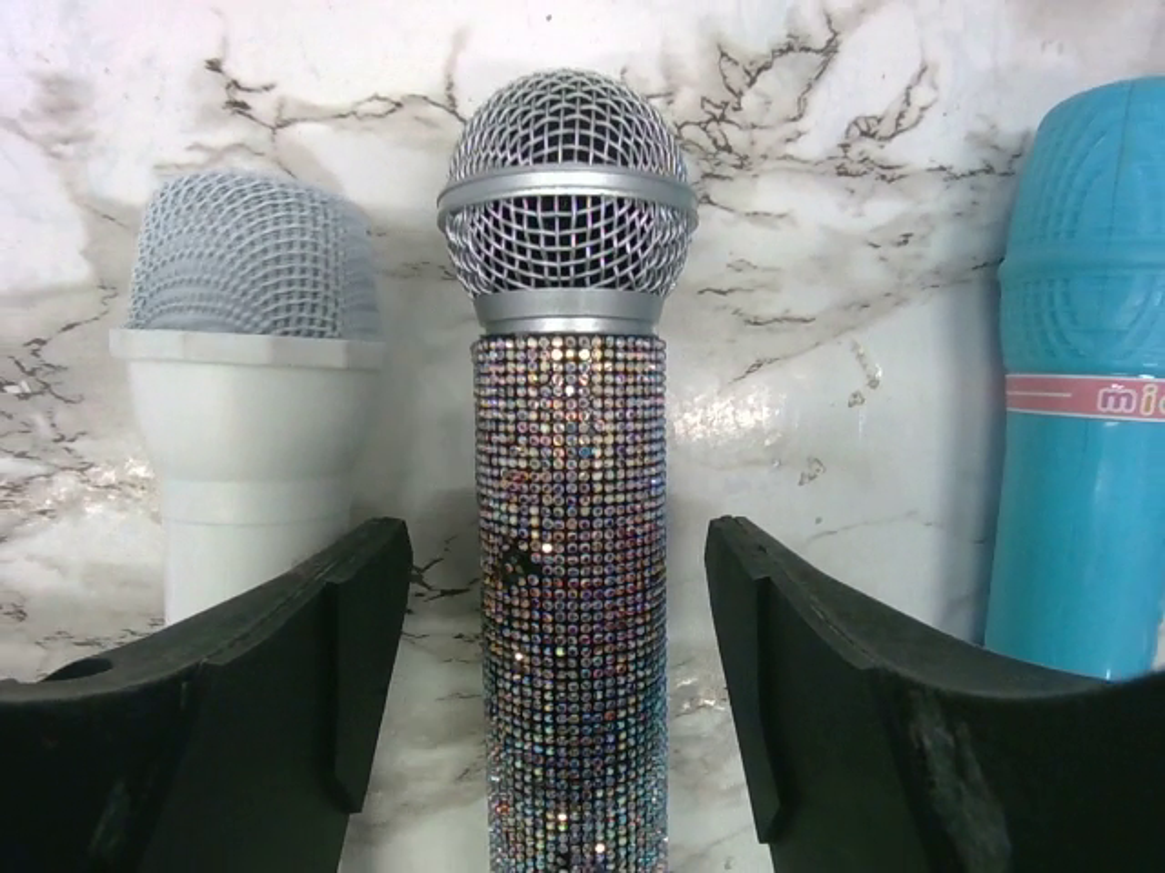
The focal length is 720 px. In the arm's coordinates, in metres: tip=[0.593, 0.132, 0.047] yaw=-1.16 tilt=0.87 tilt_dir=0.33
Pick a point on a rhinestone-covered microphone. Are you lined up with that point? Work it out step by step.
Rhinestone-covered microphone: pixel (568, 546)
Spot straight below the gripper: (558, 534)
Gap right in the image ~ 0.000 m
Gap up in the image ~ 0.001 m
Image right, in the arm's axes = (cos(yaw), sin(yaw)) = (cos(-1.16), sin(-1.16)) = (0.399, -0.917)
Image up, in the arm's axes = (-sin(yaw), cos(yaw)) = (0.917, 0.399)
Move = gap right * image right + gap up * image up = 0.000 * (0.399, -0.917) + 0.001 * (0.917, 0.399) = (0.001, 0.000) m
Goal = tip + move = (0.593, 0.132) + (0.001, 0.000) = (0.594, 0.132) m
Length of the move = sqrt(0.001**2 + 0.000**2) = 0.001 m
Lined up (within 0.02 m)? 0.001 < 0.02, so yes
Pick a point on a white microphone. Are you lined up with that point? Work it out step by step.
White microphone: pixel (246, 401)
Spot straight below the gripper: (558, 534)
Gap right in the image ~ -0.055 m
Gap up in the image ~ 0.027 m
Image right, in the arm's axes = (cos(yaw), sin(yaw)) = (cos(-1.16), sin(-1.16)) = (0.399, -0.917)
Image up, in the arm's axes = (-sin(yaw), cos(yaw)) = (0.917, 0.399)
Move = gap right * image right + gap up * image up = -0.055 * (0.399, -0.917) + 0.027 * (0.917, 0.399) = (0.003, 0.061) m
Goal = tip + move = (0.593, 0.132) + (0.003, 0.061) = (0.596, 0.193) m
Length of the move = sqrt(0.003**2 + 0.061**2) = 0.061 m
Lined up (within 0.02 m)? 0.061 >= 0.02, so no
